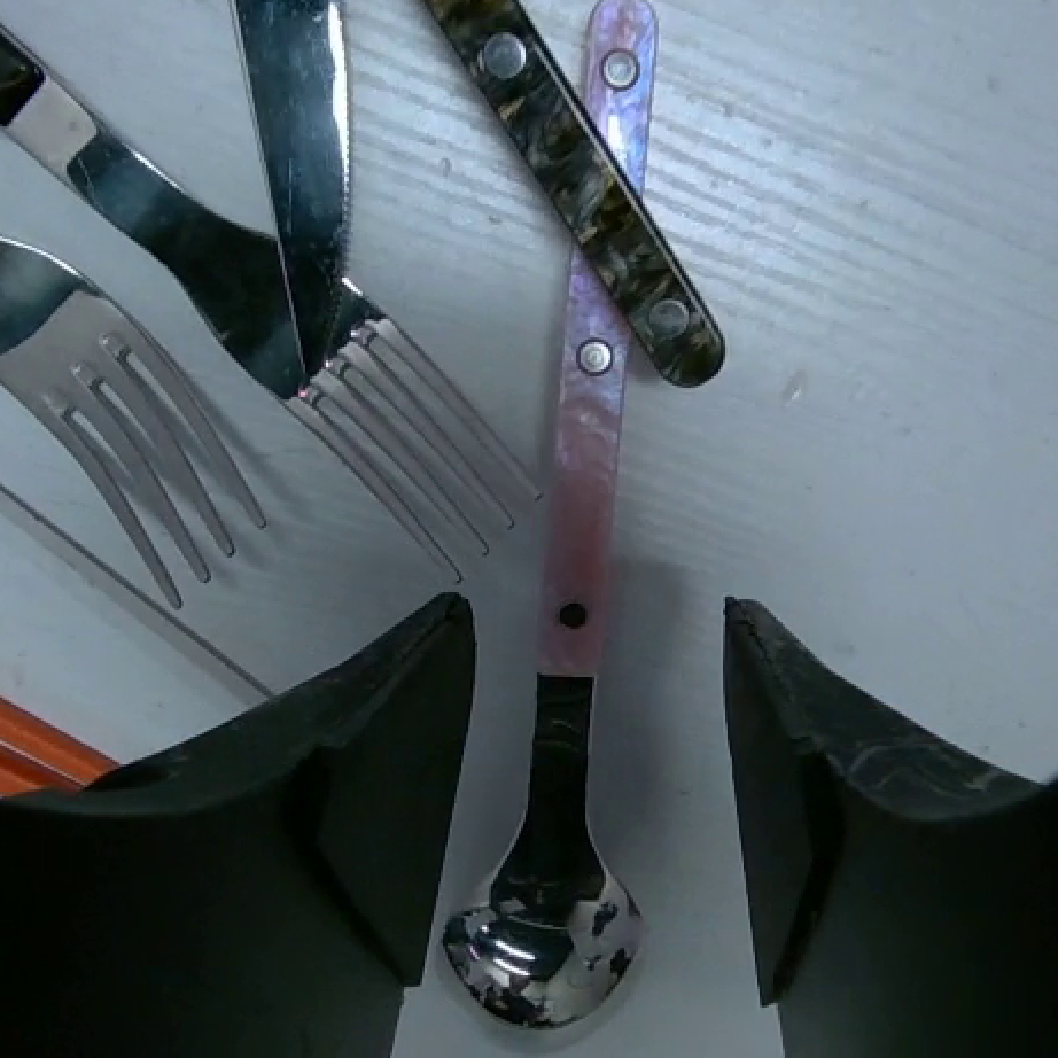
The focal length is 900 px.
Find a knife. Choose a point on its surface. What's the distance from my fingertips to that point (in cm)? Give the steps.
Where the fingertips would meet: at (595, 617), depth ≈ 14.9 cm
Knife: at (478, 12), depth ≈ 13.6 cm
Ahead = object depth − fingertip depth = 13.6 − 14.9 = -1.3 cm
Right of the fingertips ≈ -1.7 cm
Down from the fingertips ≈ -9.3 cm
Total distance = √(ahead² + right² + down²) = √((-1.3)² + (-1.7)² + (-9.3)²) = 9.5 cm
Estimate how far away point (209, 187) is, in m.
0.150
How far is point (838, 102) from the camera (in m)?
0.157
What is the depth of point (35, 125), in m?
0.144
